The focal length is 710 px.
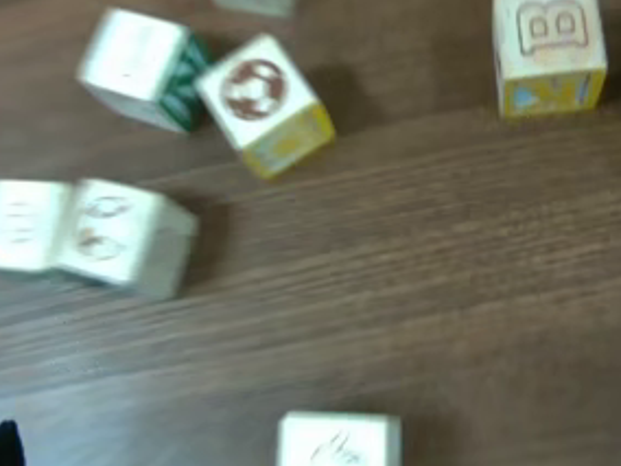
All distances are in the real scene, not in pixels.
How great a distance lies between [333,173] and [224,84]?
48 millimetres

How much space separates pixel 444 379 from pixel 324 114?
0.302 feet

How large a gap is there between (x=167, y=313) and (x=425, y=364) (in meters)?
0.090

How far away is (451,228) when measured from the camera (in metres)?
0.231

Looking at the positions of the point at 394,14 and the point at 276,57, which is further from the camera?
the point at 394,14

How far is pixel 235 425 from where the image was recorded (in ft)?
0.759

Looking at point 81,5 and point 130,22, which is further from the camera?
point 81,5

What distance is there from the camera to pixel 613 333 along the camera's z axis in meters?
0.211

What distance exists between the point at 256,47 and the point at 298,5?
4.5 centimetres

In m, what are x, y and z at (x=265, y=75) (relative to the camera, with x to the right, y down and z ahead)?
(-0.014, -0.051, 0.227)

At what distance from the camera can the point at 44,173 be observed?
275 millimetres

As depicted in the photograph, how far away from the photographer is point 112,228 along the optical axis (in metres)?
0.226

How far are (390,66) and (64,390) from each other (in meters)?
0.161

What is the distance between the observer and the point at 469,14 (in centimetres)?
24.9

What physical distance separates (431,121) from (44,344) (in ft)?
0.518

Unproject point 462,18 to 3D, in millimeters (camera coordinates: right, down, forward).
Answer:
(54, -77, 249)

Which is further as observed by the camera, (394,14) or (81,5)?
(81,5)

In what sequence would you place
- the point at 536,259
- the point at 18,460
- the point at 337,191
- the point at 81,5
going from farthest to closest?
the point at 81,5 → the point at 337,191 → the point at 536,259 → the point at 18,460

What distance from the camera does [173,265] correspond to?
0.794ft

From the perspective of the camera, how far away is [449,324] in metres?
0.223

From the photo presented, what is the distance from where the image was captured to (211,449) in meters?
0.231

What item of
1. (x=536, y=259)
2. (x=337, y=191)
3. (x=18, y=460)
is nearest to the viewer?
(x=18, y=460)

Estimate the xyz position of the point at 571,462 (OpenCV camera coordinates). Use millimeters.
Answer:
(75, 66, 205)
